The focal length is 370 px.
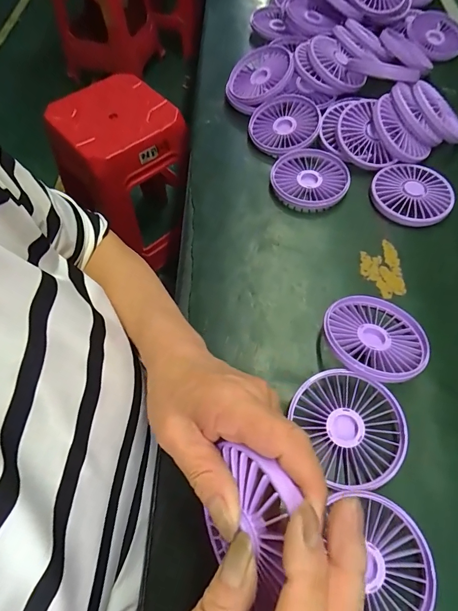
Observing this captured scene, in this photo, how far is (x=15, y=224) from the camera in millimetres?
221

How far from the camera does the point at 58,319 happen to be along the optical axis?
0.717 ft

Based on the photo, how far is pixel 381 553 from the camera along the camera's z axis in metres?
0.248

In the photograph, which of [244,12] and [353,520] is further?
[244,12]

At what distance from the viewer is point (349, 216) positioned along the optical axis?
0.410 metres

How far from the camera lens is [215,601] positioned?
0.158 m

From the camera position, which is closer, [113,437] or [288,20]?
[113,437]

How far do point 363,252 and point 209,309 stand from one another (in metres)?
0.171

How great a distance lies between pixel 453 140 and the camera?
0.449 metres

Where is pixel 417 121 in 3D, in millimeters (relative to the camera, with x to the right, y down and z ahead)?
(218, -214, 426)

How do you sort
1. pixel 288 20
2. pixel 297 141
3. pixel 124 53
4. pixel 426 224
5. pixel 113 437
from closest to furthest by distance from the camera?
pixel 113 437, pixel 426 224, pixel 297 141, pixel 288 20, pixel 124 53

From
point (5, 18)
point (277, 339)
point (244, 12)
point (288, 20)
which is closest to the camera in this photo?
point (277, 339)

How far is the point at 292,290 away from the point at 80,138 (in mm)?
667

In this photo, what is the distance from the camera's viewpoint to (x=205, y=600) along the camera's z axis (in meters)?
0.160

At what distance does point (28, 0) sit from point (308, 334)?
2.110 m

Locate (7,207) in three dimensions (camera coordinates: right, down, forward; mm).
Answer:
(-129, -57, 214)

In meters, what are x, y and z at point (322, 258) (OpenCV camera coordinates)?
(0.099, -0.049, 0.386)

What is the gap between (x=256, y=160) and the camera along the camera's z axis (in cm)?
45.3

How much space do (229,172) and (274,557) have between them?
1.293 feet

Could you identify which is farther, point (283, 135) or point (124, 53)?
point (124, 53)

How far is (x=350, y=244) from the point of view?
38.7 cm

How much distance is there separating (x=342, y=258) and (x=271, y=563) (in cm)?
28.7

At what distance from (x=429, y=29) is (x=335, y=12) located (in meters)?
0.179
